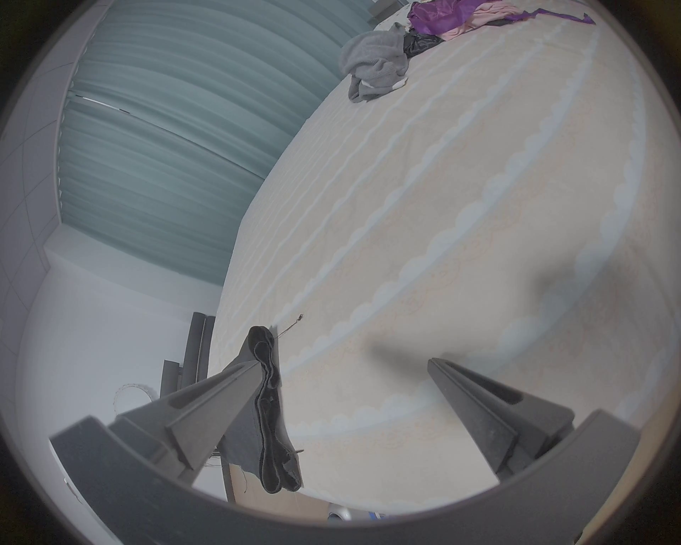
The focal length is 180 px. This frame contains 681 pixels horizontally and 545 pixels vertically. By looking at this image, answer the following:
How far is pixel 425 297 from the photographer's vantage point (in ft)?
0.380

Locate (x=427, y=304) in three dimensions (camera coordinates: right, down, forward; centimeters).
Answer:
(5.7, 2.1, 11.3)

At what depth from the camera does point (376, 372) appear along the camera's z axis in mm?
123

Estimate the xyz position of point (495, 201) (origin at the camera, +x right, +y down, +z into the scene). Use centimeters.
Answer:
(10.3, -4.7, 9.4)

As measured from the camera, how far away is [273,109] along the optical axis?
101.6cm

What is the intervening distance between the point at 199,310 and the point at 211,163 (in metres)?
1.664

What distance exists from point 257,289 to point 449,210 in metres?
0.385

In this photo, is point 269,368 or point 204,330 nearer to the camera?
point 269,368

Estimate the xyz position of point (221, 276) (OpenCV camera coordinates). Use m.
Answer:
(-1.565, 0.049, 2.153)

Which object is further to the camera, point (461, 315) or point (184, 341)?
point (184, 341)

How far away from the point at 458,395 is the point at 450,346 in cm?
3.8

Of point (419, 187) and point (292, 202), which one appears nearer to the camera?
point (419, 187)

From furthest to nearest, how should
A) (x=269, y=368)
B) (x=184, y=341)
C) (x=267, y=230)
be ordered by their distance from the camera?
(x=184, y=341)
(x=267, y=230)
(x=269, y=368)

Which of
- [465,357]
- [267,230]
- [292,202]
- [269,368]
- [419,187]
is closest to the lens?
[465,357]

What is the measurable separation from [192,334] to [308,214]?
227.8 cm

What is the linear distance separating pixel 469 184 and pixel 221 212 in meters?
1.946

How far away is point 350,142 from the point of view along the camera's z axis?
0.285 meters

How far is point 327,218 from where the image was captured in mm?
249

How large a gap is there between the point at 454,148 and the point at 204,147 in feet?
5.723

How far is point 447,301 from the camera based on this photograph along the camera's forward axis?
4.08 inches

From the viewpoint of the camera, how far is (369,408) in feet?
0.376

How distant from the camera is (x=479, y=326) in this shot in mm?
85

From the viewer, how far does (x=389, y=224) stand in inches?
6.33
